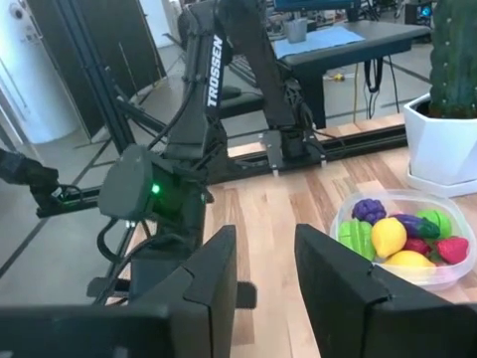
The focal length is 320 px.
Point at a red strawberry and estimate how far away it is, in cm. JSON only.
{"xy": [451, 248], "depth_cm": 38.3}
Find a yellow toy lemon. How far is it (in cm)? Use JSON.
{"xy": [388, 230], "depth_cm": 41.5}
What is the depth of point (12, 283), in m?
1.950
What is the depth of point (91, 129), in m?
3.822
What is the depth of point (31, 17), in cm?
340.0
